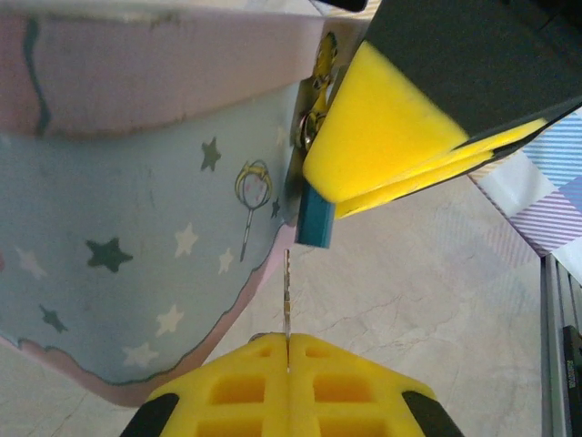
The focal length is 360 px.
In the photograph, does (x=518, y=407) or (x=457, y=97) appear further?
(x=518, y=407)

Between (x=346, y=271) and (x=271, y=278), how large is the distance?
7.0 centimetres

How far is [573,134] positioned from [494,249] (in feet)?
0.885

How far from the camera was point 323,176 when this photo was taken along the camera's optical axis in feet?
0.320

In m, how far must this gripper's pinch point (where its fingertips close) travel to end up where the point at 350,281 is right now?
0.174

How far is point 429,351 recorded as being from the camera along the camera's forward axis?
0.267m

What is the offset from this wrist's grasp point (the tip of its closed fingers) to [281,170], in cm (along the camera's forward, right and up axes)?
(0.7, -0.2, 4.9)

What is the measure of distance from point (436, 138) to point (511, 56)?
25mm

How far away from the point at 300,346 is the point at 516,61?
8.2 cm

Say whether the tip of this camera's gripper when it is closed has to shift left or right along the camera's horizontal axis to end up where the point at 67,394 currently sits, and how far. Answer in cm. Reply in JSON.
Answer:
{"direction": "left", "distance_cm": 8.0}

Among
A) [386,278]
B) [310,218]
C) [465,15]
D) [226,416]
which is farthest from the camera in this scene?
[386,278]

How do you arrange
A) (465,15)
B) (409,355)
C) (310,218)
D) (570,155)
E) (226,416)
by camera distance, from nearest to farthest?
(226,416) < (465,15) < (310,218) < (409,355) < (570,155)

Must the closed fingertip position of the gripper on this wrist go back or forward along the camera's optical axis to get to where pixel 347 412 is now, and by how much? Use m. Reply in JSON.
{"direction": "back", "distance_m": 0.034}

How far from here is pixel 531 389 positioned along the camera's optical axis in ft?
1.054

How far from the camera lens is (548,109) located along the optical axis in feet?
0.268

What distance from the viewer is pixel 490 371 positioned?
0.981ft

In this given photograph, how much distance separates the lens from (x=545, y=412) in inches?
12.28

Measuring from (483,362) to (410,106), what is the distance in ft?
0.970

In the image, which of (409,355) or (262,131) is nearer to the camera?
(262,131)

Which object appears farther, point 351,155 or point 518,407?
point 518,407

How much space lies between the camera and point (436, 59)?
3.27 inches

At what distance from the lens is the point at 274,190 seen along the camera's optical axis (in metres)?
0.100

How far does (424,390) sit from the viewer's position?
0.212ft

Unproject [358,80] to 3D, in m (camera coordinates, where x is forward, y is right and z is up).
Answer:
(0.088, 0.018, 0.034)

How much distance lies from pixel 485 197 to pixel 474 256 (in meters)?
0.216

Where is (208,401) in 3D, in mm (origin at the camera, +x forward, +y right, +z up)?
(65, -14, -33)

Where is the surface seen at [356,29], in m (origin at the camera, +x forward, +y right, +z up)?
(0.111, 0.022, 0.059)
